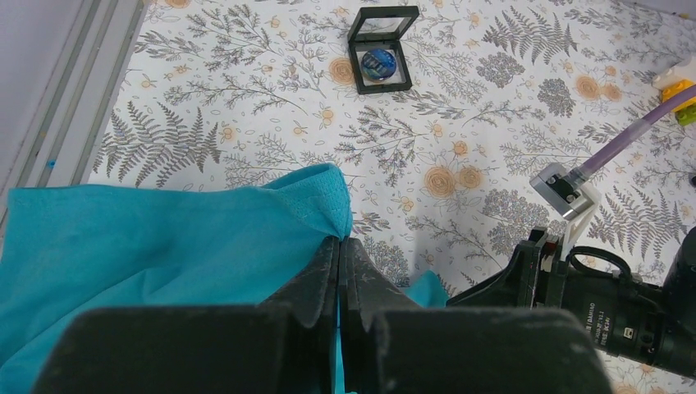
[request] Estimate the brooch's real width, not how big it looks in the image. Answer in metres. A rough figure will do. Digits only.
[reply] 0.05
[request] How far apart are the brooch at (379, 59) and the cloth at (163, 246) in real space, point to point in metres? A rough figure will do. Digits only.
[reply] 0.32
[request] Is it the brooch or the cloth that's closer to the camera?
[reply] cloth
